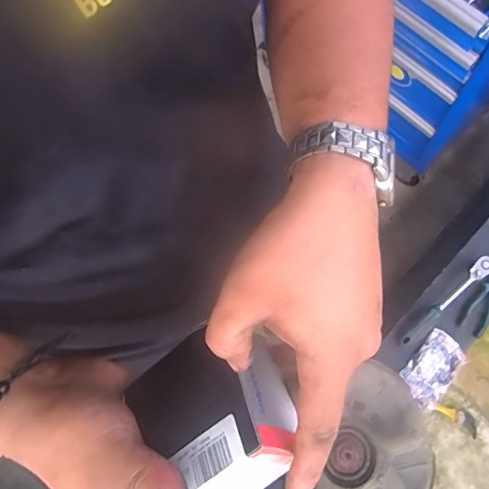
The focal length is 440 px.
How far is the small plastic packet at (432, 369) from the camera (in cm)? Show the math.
Opposite edges: (455, 340), (412, 396)
Real size ≈ 13.5 cm
Size in the image = sqrt((455 - 412)^2 + (396 - 340)^2) = 71 px
Depth = focal length * real size / size in the image = 440 * 13.5 / 71 = 83.7 cm
